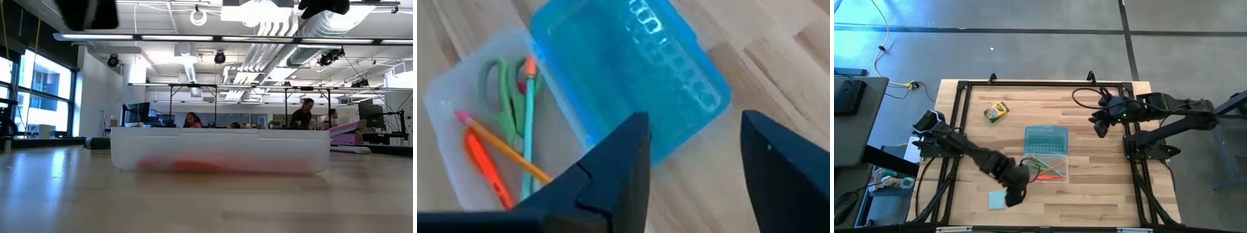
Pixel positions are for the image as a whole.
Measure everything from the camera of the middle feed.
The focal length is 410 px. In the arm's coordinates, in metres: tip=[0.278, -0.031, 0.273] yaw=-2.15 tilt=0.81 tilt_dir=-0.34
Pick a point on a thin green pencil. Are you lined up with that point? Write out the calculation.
Thin green pencil: pixel (527, 123)
Where the gripper would land if lowered straight down: (752, 206)
Offset right in the picture ≈ -0.222 m
Offset up in the picture ≈ 0.083 m
Picture right, in the arm's axes = (cos(yaw), sin(yaw)) = (cos(-2.15), sin(-2.15)) = (-0.547, -0.837)
Picture up, in the arm's axes = (-sin(yaw), cos(yaw)) = (0.837, -0.547)
Move = offset right * picture right + offset up * picture up = -0.222 * (-0.547, -0.837) + 0.083 * (0.837, -0.547) = (0.191, 0.140) m
Target = tip + move = (0.278, -0.031) + (0.191, 0.140) = (0.469, 0.109) m
Length of the move = sqrt(0.191^2 + 0.140^2) = 0.237 m
Lined up (within 0.02 m)? 0.237 >= 0.02, so no
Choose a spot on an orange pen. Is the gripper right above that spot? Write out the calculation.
Orange pen: pixel (481, 160)
Where the gripper would land if lowered straight down: (752, 206)
Offset right in the picture ≈ -0.279 m
Offset up in the picture ≈ 0.049 m
Picture right, in the arm's axes = (cos(yaw), sin(yaw)) = (cos(-2.15), sin(-2.15)) = (-0.547, -0.837)
Picture up, in the arm's axes = (-sin(yaw), cos(yaw)) = (0.837, -0.547)
Move = offset right * picture right + offset up * picture up = -0.279 * (-0.547, -0.837) + 0.049 * (0.837, -0.547) = (0.194, 0.207) m
Target = tip + move = (0.278, -0.031) + (0.194, 0.207) = (0.472, 0.176) m
Length of the move = sqrt(0.194^2 + 0.207^2) = 0.284 m
Lined up (within 0.02 m)? 0.284 >= 0.02, so no
